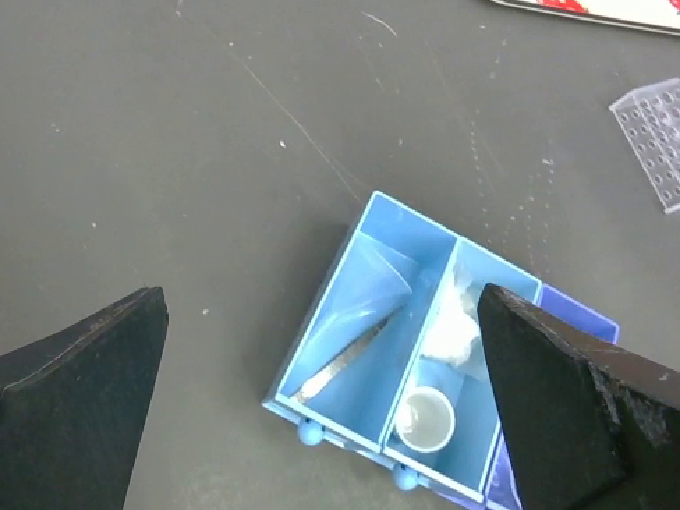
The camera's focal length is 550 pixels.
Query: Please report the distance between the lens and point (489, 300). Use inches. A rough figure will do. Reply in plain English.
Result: The distance from the camera to point (489, 300) comes out to 6 inches.
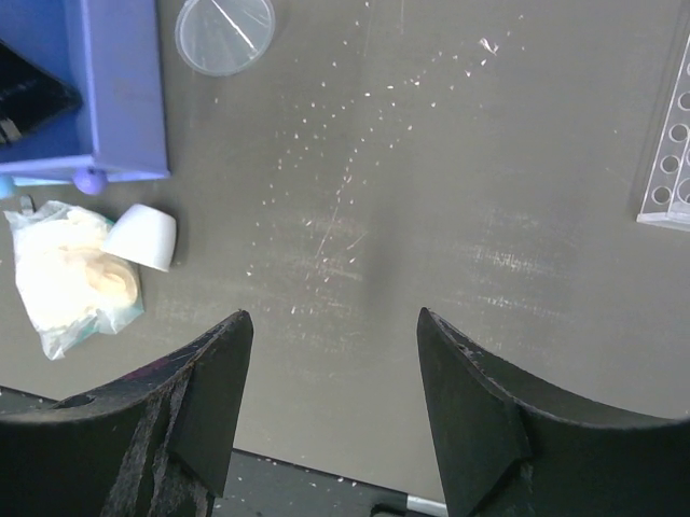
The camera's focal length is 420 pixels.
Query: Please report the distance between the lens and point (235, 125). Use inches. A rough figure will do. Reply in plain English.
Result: The distance from the camera to point (235, 125) comes out to 12 inches.
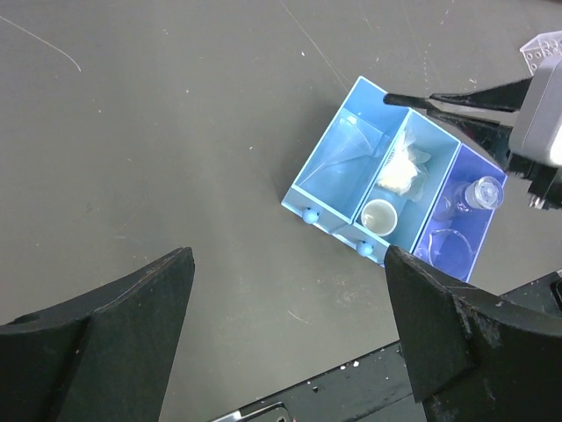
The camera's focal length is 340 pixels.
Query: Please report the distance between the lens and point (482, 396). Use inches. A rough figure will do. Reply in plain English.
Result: The distance from the camera to point (482, 396) comes out to 3 inches.
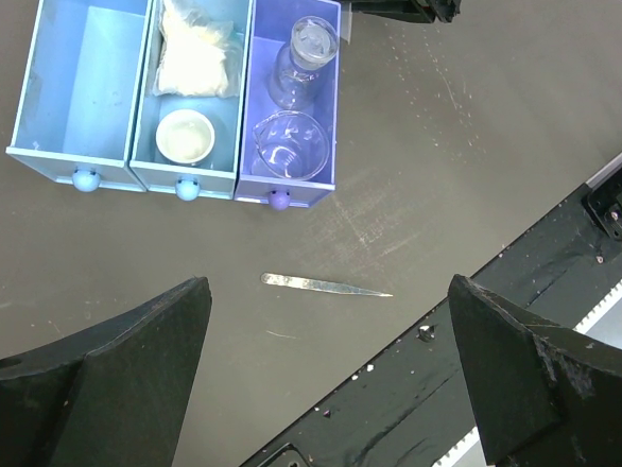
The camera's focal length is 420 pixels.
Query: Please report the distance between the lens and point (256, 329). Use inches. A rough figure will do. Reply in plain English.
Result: The distance from the camera to point (256, 329) comes out to 15 inches.
